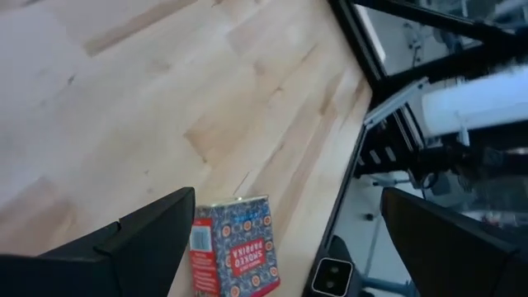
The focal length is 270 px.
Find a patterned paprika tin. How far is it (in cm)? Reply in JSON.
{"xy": [233, 258], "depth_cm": 20.5}
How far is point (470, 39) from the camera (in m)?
0.454
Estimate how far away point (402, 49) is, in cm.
379.4
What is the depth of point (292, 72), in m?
0.381
